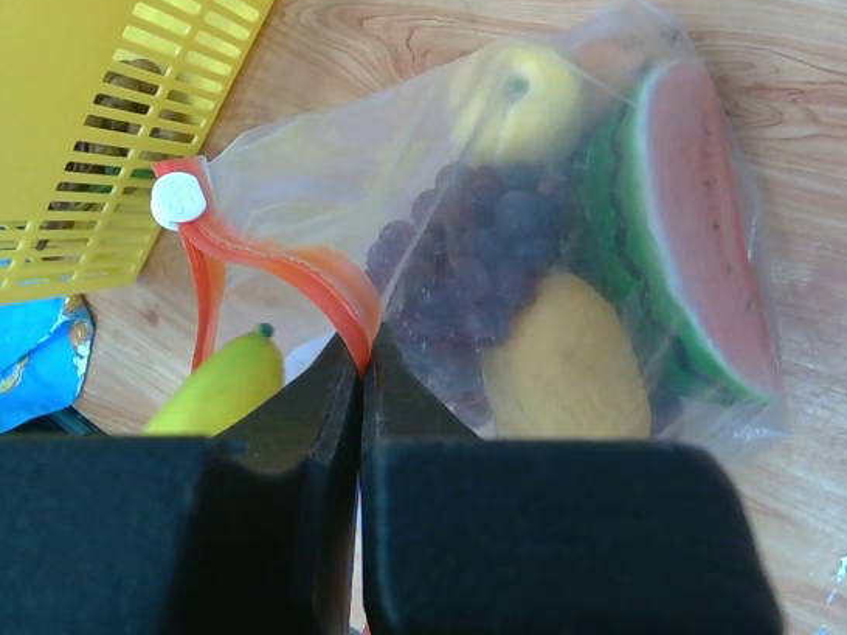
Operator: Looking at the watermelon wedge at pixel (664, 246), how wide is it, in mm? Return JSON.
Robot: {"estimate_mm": 74}
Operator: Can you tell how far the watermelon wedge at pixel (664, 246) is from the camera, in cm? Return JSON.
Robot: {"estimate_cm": 25.9}
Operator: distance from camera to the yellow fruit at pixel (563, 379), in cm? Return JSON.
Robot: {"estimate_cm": 27.3}
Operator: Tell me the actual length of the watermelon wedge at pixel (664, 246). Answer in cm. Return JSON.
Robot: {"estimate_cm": 13.7}
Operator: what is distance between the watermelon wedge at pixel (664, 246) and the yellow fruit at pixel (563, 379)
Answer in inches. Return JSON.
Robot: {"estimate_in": 2.9}
